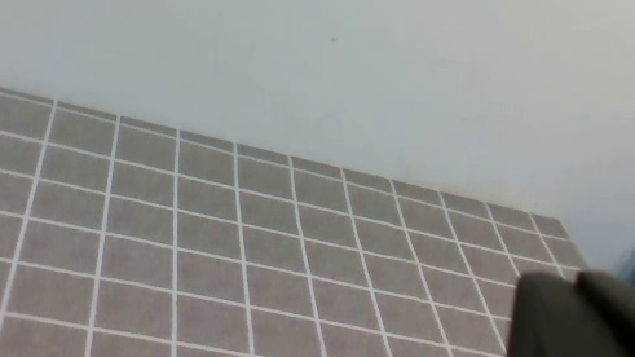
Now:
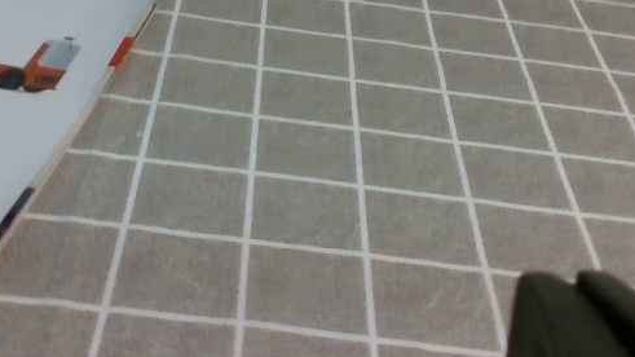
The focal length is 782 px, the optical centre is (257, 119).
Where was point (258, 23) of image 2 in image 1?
[10, 259]
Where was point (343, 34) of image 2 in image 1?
[92, 273]
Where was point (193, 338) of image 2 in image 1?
out of view
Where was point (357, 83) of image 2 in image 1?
[95, 332]
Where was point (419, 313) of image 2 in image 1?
out of view
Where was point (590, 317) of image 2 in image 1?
on the gripper
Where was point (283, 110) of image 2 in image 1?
out of view
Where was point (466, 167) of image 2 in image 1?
out of view
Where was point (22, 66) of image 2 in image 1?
out of view
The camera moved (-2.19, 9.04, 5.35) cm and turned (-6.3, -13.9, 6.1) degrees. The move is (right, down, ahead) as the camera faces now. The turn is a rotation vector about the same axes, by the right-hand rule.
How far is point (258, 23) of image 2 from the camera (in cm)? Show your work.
In image 1: (10, 259)
Lens distortion: small
Without the rotation = (10, 259) rotated by (6.3, 13.9, -6.1) degrees = (220, 181)
Parallax in y = 181 - 23 = 158 px
Pixels from centre = 181 - 119 = 62 px
Depth = (focal length × move down - pixels from centre × move ahead) / parallax = (782 × 9.04 - 62 × 5.35) / 158 = (7069.28 - 331.7) / 158 = 6737.58 / 158 = 42.6 cm
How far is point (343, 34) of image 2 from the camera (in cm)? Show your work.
In image 1: (92, 273)
Lens distortion: small
Without the rotation = (92, 273) rotated by (6.3, 13.9, -6.1) degrees = (297, 189)
Parallax in y = 189 - 34 = 155 px
Pixels from centre = 189 - 119 = 70 px
Depth = (focal length × move down - pixels from centre × move ahead) / parallax = (782 × 9.04 - 70 × 5.35) / 155 = (7069.28 - 374.5) / 155 = 6694.78 / 155 = 43.2 cm
